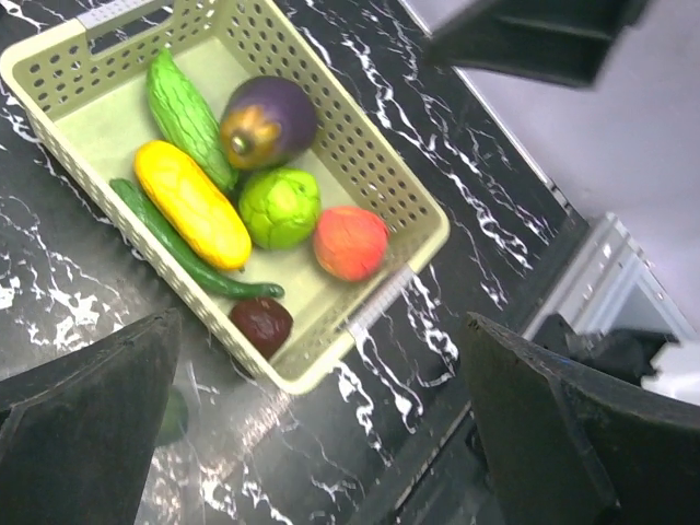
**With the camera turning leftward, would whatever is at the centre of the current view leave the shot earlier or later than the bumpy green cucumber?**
Earlier

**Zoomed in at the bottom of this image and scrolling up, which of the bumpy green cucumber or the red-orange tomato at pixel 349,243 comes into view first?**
The red-orange tomato

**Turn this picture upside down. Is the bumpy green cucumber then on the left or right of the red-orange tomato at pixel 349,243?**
Right

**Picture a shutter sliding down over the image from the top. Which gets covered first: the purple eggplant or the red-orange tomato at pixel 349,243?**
The purple eggplant

